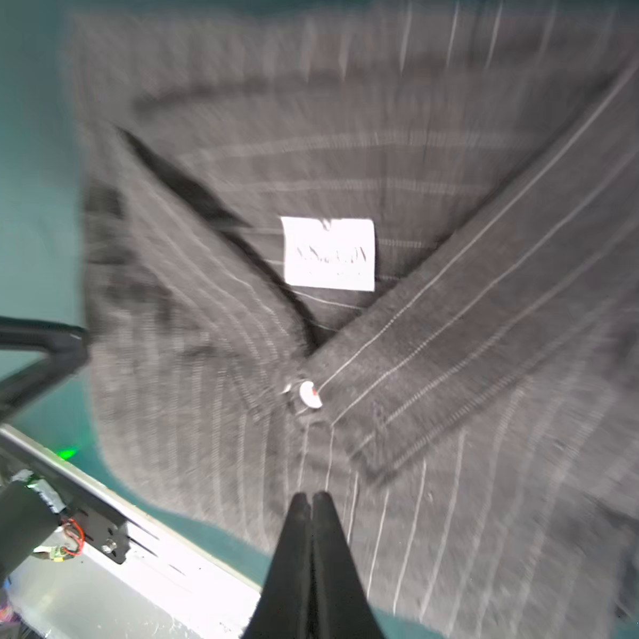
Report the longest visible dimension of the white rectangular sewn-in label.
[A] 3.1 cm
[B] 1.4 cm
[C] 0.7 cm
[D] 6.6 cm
[A]

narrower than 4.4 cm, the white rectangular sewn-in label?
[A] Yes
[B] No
[A]

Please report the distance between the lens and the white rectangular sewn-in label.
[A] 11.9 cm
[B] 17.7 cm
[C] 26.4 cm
[A]

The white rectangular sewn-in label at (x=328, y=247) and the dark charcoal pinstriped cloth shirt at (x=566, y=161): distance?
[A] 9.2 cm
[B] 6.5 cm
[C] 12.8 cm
[B]

